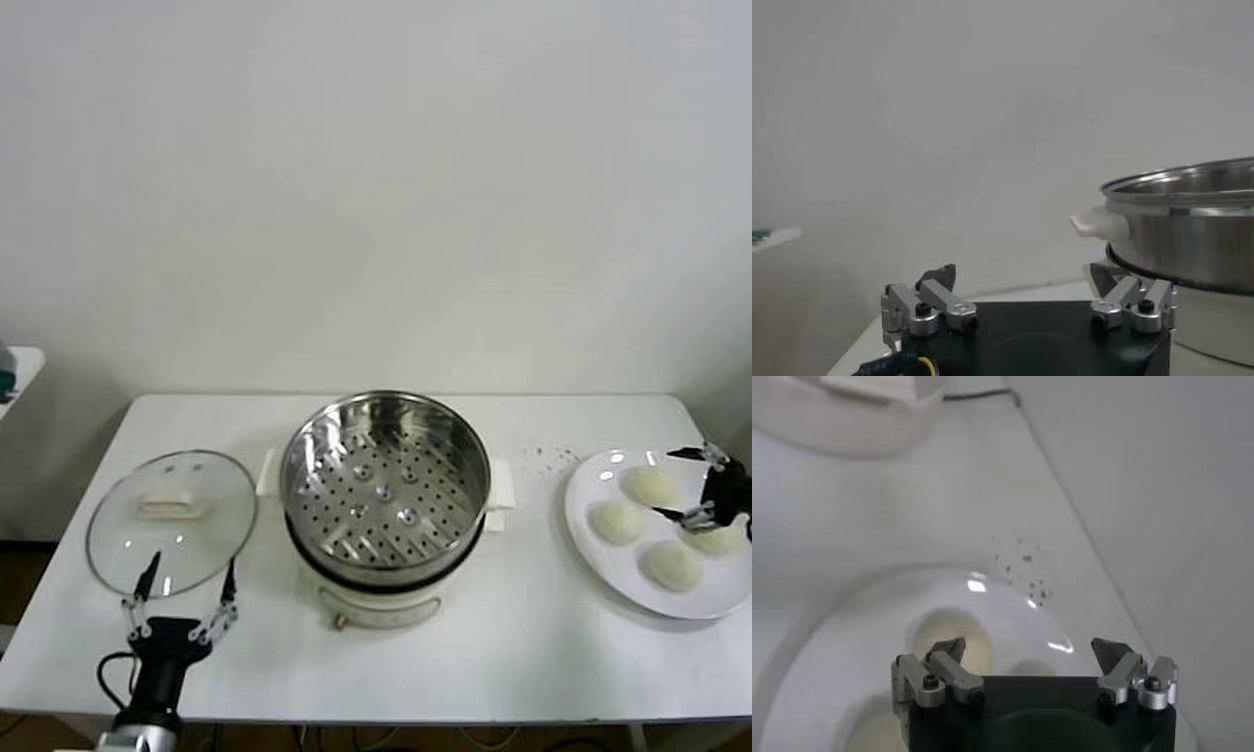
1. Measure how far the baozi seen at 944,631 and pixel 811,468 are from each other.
237 mm
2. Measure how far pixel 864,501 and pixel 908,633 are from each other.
167 mm
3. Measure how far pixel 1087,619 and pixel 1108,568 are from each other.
116 mm
